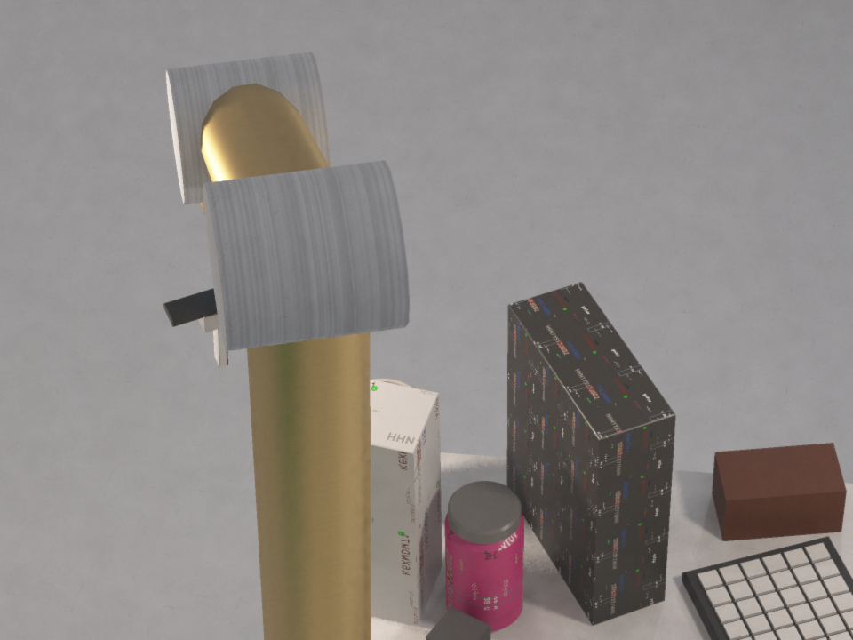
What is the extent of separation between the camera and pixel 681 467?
3.64m

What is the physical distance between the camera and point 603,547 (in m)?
2.33

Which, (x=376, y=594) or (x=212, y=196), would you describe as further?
(x=376, y=594)

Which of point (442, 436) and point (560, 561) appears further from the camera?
point (442, 436)

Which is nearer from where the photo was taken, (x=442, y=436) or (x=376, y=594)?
(x=376, y=594)

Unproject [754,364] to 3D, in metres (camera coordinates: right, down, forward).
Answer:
(0.421, 0.056, 3.768)

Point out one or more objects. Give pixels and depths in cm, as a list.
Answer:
- block (778, 492): 242.9 cm
- box (589, 452): 227.2 cm

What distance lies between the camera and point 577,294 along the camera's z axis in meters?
2.36

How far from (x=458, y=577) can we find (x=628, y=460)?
0.588 feet

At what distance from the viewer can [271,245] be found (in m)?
1.51

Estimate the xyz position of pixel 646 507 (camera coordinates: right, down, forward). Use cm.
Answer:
(17.4, 14.8, 232.0)

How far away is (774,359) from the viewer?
377.3 centimetres

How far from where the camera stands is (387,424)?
2278 millimetres

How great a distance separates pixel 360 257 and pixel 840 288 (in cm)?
242.6

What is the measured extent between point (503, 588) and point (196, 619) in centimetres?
117.5

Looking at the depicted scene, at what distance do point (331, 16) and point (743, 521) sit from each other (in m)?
2.01

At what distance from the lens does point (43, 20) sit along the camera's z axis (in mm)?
4316

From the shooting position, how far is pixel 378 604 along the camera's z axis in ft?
7.84
